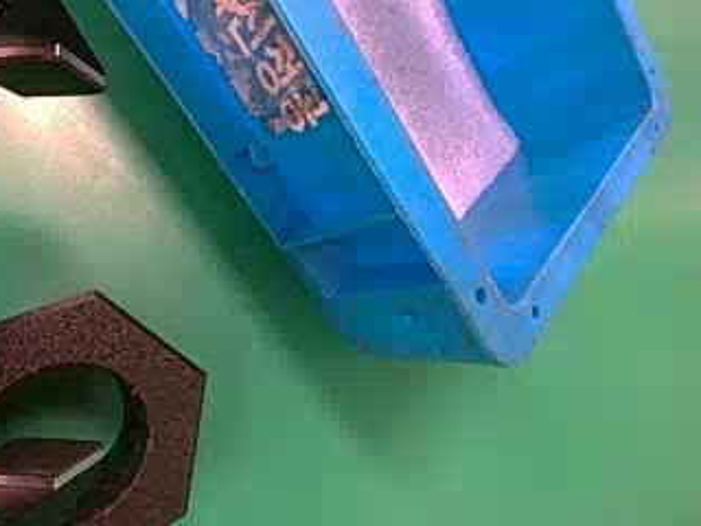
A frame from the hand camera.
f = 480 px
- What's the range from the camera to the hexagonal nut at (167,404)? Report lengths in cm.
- I'd estimate 16 centimeters.
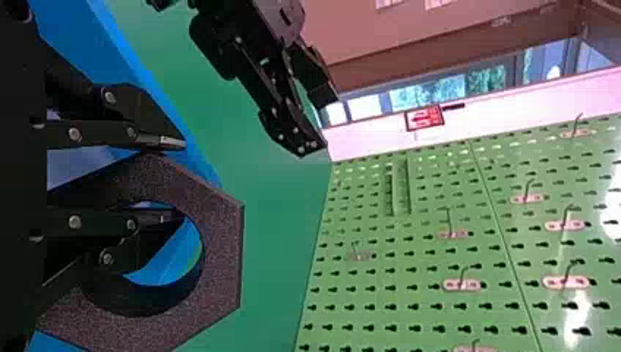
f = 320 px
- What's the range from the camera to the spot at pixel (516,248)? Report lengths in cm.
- I'd estimate 75 centimeters.
